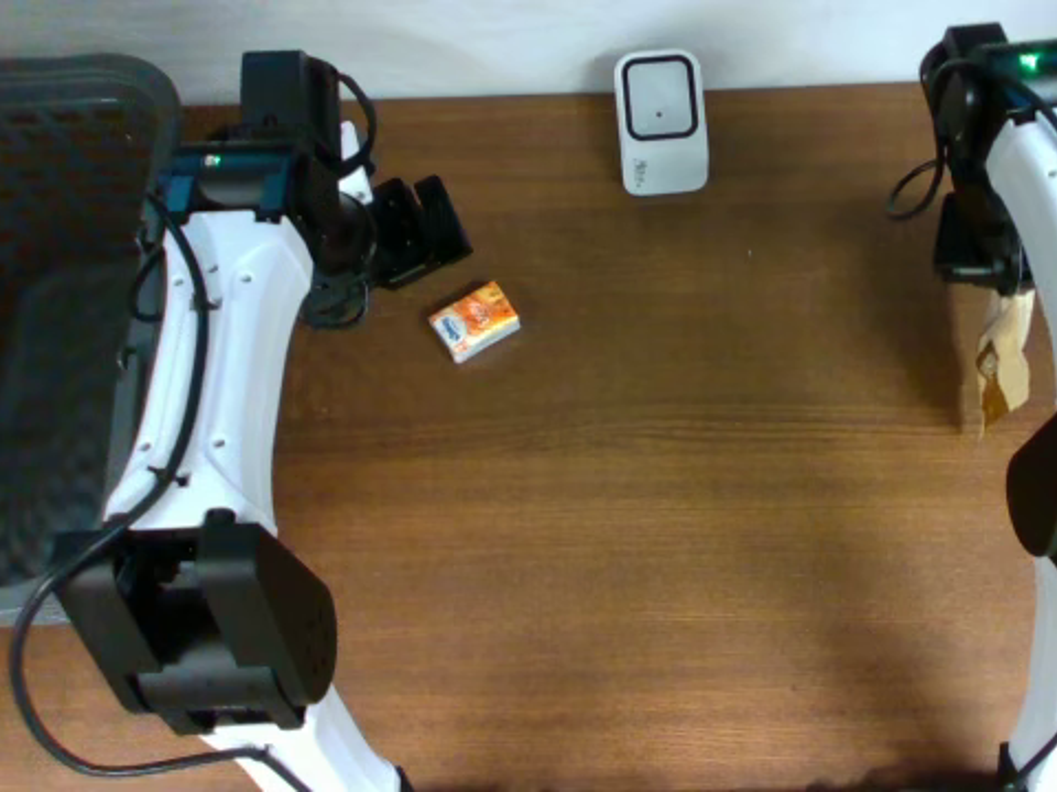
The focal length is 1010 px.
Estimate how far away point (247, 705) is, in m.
0.493
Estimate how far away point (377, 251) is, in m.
0.700
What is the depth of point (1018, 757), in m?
0.688
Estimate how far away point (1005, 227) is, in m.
0.706
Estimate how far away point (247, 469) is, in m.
0.476
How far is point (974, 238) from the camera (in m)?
0.738
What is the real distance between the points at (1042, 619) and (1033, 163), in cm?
28.3
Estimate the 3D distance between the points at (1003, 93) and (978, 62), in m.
0.033
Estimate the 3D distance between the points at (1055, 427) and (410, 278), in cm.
45.5
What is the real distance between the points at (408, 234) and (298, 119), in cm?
13.0
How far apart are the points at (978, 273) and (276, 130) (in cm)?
50.4
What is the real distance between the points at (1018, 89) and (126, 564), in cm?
54.6
